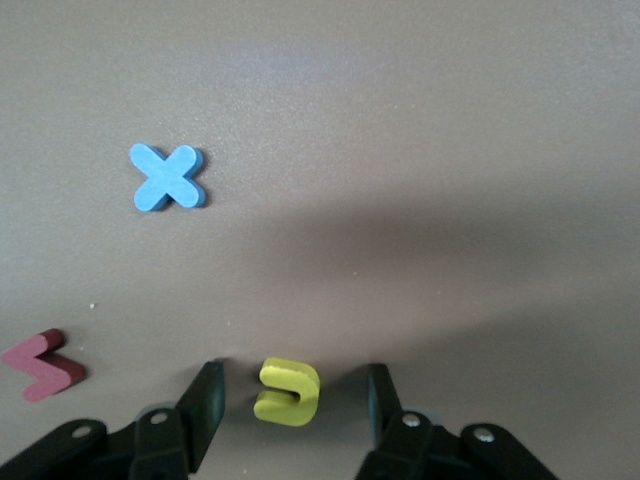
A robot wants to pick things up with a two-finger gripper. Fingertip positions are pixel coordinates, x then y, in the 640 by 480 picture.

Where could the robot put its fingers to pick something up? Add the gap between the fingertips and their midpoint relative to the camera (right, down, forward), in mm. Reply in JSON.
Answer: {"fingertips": [[230, 381], [346, 396]], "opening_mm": 46, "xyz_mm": [-14, 58, 153]}

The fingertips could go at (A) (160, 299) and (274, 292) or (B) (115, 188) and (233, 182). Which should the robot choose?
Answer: B

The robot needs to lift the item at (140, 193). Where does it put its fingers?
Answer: [[113, 179], [234, 176]]

